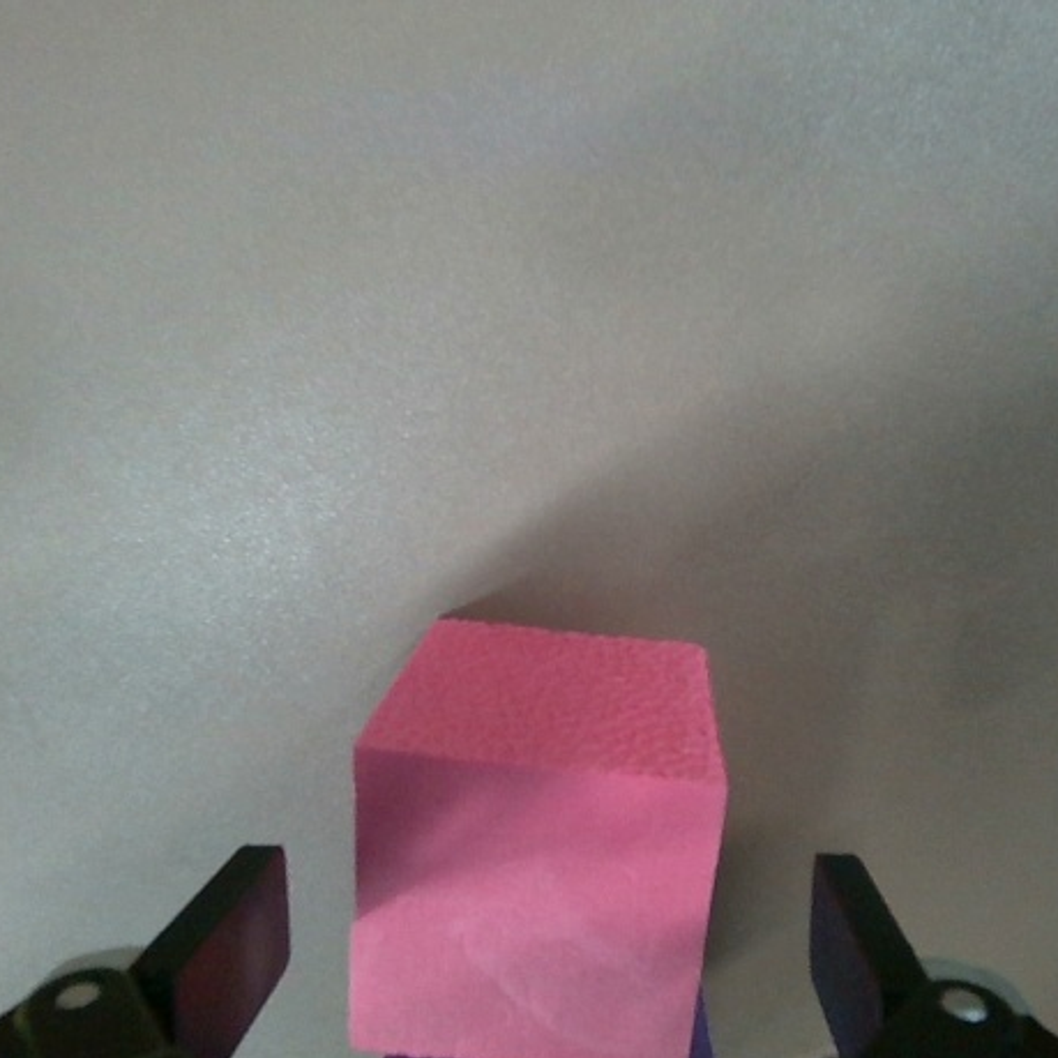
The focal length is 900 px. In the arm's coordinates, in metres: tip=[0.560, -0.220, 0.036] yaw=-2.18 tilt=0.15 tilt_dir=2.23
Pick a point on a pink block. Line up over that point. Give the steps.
Pink block: pixel (538, 890)
Going straight down, the gripper lands at: (550, 900)
Offset right in the picture ≈ 0.000 m
Offset up in the picture ≈ 0.014 m
Picture right, in the arm's axes = (cos(yaw), sin(yaw)) = (cos(-2.18), sin(-2.18)) = (-0.572, -0.820)
Picture up, in the arm's axes = (-sin(yaw), cos(yaw)) = (0.820, -0.572)
Move = offset right × picture right + offset up × picture up = 0.000 × (-0.572, -0.820) + 0.014 × (0.820, -0.572) = (0.011, -0.008) m
New position = tip + move = (0.560, -0.220) + (0.011, -0.008) = (0.571, -0.228) m
Length of the move = √(0.011² + (-0.008)²) = 0.014 m
Lined up to begin with (within 0.02 m)? 0.014 < 0.02, so yes
